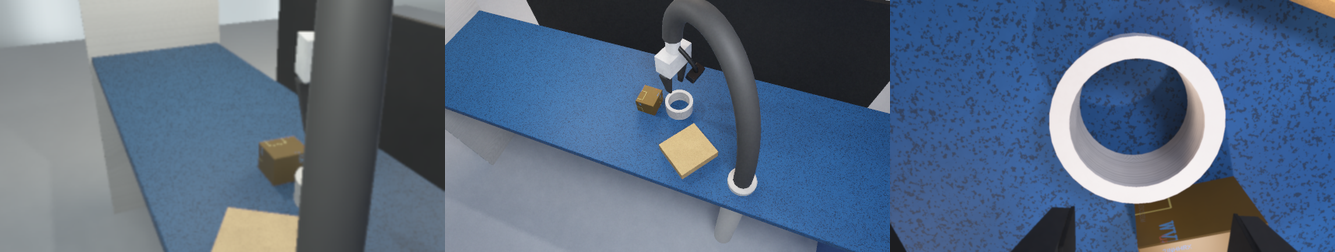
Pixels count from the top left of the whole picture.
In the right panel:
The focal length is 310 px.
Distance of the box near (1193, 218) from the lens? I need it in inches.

7.9 inches

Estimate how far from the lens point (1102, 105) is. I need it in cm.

22.3 centimeters

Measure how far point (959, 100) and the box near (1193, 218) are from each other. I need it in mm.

179 millimeters

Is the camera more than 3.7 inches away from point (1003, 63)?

yes

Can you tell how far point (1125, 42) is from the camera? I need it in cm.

16.2 centimeters

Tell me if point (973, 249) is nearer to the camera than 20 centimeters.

no

